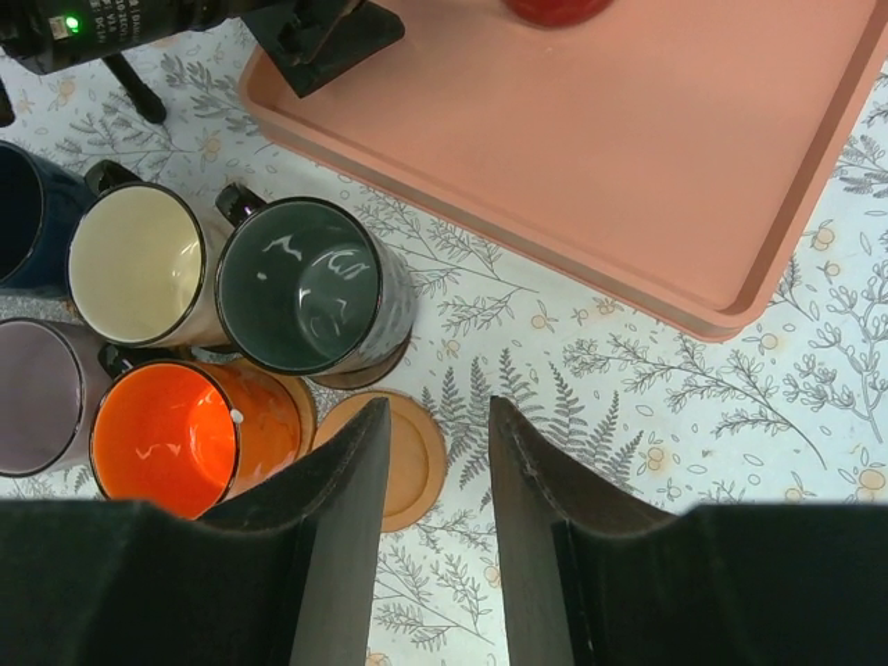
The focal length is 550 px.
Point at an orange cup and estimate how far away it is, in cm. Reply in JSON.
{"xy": [189, 436], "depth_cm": 35.5}
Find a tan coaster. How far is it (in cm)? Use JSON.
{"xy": [418, 468], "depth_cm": 34.5}
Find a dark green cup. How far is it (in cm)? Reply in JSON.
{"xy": [315, 299], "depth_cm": 35.8}
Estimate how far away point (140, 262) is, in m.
0.344
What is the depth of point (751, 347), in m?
0.320
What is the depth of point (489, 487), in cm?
34.3
